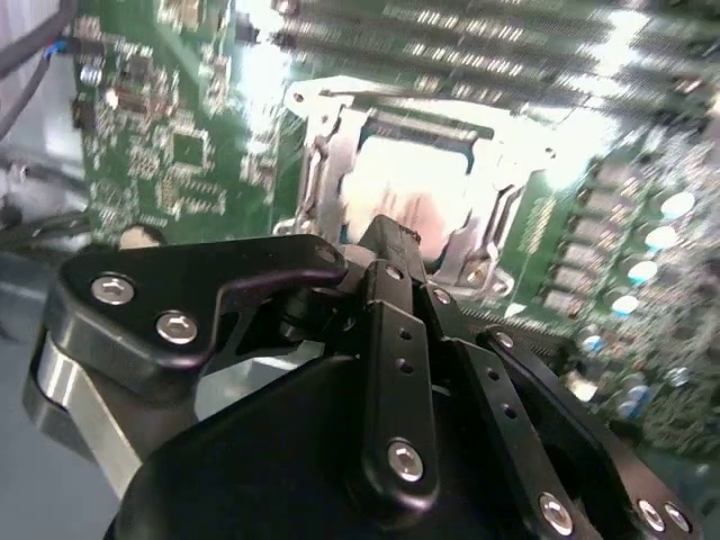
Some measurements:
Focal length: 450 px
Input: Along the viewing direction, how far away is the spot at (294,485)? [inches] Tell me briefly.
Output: It's about 2.4 inches away.
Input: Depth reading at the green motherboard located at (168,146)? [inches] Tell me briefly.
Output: Estimated at 7.4 inches.
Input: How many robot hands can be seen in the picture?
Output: There is one robot hand.
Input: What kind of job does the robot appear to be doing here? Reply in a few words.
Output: Working on computer hardware
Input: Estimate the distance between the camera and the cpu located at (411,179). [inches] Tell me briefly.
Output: About 6.6 inches from the camera.
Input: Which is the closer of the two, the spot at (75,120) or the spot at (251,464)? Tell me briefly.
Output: That's the spot at (251,464).
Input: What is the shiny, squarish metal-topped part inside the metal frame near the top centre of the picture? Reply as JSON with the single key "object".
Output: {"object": "cpu"}
